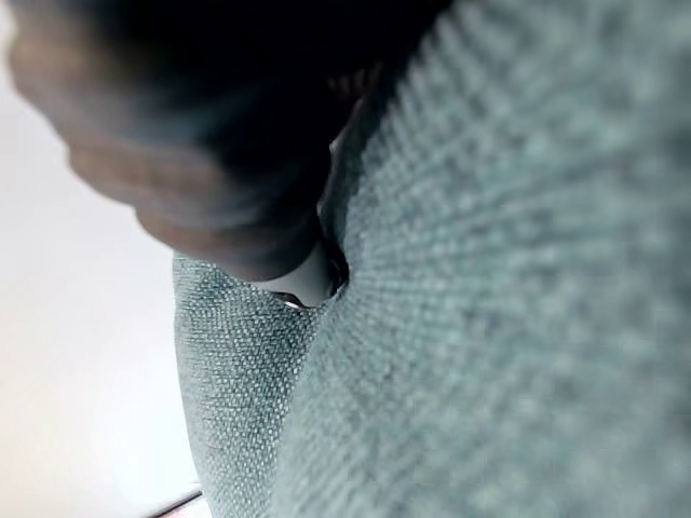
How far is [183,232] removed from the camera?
63mm

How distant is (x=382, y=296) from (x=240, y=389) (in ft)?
0.223

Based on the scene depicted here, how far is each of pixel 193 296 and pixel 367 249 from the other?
80 mm

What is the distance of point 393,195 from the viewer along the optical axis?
6.9 cm

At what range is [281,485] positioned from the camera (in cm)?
9.5

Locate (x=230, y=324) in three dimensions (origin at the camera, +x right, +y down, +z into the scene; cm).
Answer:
(-3.5, 1.7, 12.0)

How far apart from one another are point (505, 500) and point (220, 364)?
10.1cm

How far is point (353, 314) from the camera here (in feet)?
0.282

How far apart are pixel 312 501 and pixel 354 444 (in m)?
0.019

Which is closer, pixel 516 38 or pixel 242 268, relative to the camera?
pixel 516 38

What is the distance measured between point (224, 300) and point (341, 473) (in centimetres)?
7.5

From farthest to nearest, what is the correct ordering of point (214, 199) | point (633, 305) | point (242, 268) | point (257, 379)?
point (257, 379) > point (242, 268) > point (214, 199) > point (633, 305)

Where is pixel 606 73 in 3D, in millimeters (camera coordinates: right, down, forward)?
(25, -18, 30)

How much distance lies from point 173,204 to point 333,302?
0.177 feet

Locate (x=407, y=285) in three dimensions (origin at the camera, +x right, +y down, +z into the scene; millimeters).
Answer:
(15, 2, 64)

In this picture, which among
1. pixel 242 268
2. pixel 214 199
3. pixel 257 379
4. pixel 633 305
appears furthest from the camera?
pixel 257 379

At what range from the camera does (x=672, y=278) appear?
0.094 feet

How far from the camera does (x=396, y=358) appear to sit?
0.210ft

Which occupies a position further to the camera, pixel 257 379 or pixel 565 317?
pixel 257 379

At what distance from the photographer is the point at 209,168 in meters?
0.049

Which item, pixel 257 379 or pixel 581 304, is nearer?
pixel 581 304

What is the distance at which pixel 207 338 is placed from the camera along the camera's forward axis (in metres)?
0.125

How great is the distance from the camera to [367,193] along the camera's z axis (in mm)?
80
